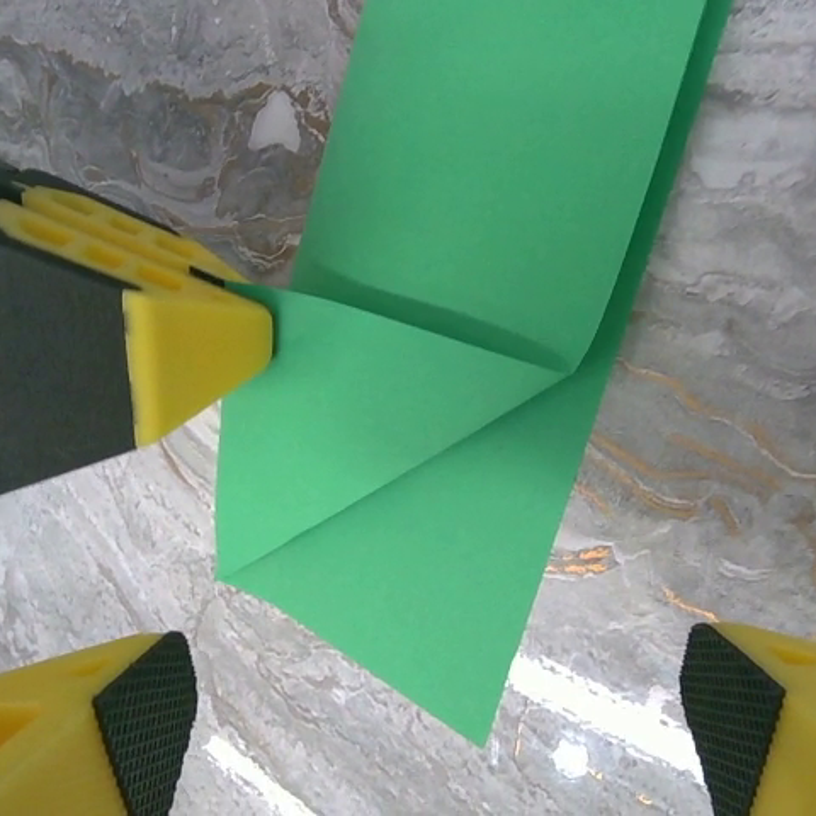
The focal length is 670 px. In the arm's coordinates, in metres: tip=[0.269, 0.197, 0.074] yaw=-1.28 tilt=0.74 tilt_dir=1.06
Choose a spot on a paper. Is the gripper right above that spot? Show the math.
Paper: pixel (446, 444)
Spot straight below the gripper: (588, 583)
Error right in the image ≈ -0.029 m
Error up in the image ≈ 0.032 m
Image right, in the arm's axes = (cos(yaw), sin(yaw)) = (cos(-1.28), sin(-1.28)) = (0.287, -0.958)
Image up, in the arm's axes = (-sin(yaw), cos(yaw)) = (0.958, 0.287)
Move = error right * image right + error up * image up = -0.029 * (0.287, -0.958) + 0.032 * (0.958, 0.287) = (0.022, 0.037) m
Target = tip + move = (0.269, 0.197) + (0.022, 0.037) = (0.291, 0.234) m
Length of the move = sqrt(0.022^2 + 0.037^2) = 0.043 m
Lined up (within 0.02 m)? 0.043 >= 0.02, so no
